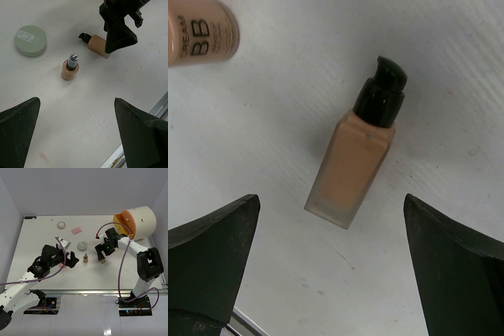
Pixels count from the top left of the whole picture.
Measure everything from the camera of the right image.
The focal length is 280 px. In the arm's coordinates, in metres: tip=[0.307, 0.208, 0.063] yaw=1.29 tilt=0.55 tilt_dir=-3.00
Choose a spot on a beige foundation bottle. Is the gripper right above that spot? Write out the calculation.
Beige foundation bottle: pixel (353, 168)
Going straight down, the gripper lands at: (338, 190)
Gap right in the picture ≈ 0.009 m
Gap up in the picture ≈ 0.015 m
Picture right, in the arm's axes = (cos(yaw), sin(yaw)) = (cos(1.29), sin(1.29)) = (0.277, 0.961)
Picture up, in the arm's axes = (-sin(yaw), cos(yaw)) = (-0.961, 0.277)
Move = gap right × picture right + gap up × picture up = 0.009 × (0.277, 0.961) + 0.015 × (-0.961, 0.277) = (-0.012, 0.013) m
Goal = tip + move = (0.307, 0.208) + (-0.012, 0.013) = (0.295, 0.221) m
Distance to move = √((-0.012)² + 0.013²) = 0.018 m
Lined up (within 0.02 m)? 0.018 < 0.02, so yes
